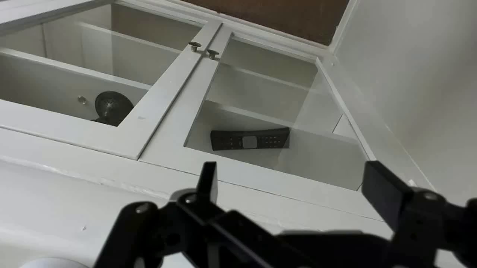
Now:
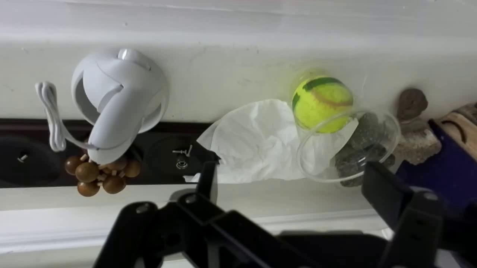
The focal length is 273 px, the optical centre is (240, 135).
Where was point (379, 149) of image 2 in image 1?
out of view
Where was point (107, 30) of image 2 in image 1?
[52, 244]
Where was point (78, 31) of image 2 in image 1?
[23, 239]
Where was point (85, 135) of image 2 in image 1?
out of view
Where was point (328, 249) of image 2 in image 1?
on the gripper
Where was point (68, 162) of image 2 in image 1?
out of view
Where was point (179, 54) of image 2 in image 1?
out of view
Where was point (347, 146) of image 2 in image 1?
out of view
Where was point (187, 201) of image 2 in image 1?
on the gripper
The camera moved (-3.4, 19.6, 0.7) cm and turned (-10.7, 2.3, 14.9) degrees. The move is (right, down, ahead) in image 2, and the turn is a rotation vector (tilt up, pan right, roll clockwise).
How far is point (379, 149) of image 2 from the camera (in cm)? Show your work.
In image 1: out of view, so can't triangulate
Depth ≈ 38.0 cm
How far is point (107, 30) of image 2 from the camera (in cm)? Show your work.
In image 1: (52, 244)
Lens distortion: small
With the camera's turn undone = (52, 244) rotated by (10.7, -2.3, -14.9) degrees = (76, 234)
Parallax in y = 234 − 30 = 204 px
Pixels from centre = 234 − 135 = 99 px
Depth = (focal length × move down − pixels from centre × move ahead) / parallax = (273 × 19.6 − 99 × 0.7) / 204 = (5350.8 − 69.3) / 204 = 5281.5 / 204 = 25.9 cm
